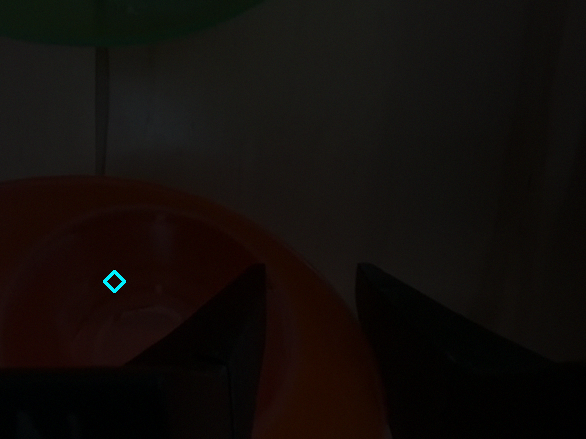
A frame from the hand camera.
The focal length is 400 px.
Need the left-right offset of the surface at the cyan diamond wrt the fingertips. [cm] 5.9 cm left.
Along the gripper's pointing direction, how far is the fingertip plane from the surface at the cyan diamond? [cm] 0.5 cm.
